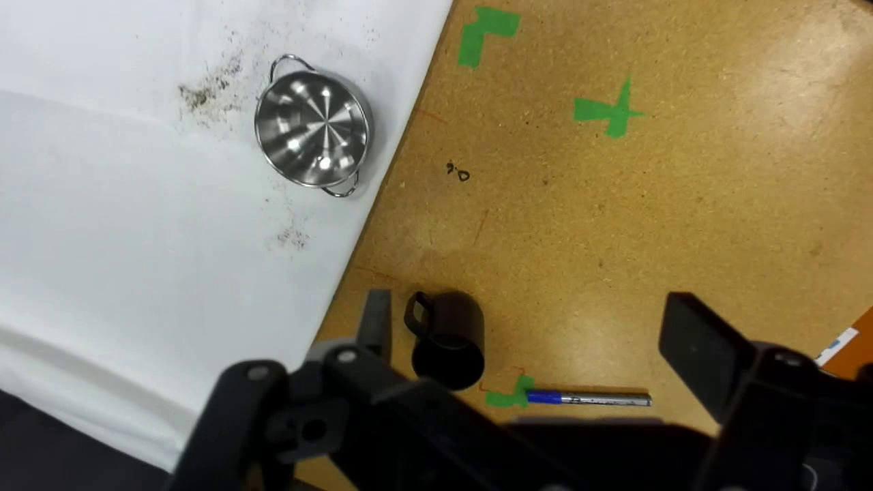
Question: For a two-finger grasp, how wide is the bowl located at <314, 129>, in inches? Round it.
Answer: I'd put it at 5 inches.

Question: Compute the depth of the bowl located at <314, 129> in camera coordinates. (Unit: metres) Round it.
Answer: Estimated at 0.52 metres.

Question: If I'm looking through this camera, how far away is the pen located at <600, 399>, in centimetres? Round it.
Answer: Close to 68 centimetres.

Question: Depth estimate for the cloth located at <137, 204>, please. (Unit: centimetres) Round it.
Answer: Depth: 62 centimetres.

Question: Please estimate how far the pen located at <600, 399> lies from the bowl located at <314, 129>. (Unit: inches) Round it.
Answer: Somewhere around 20 inches.

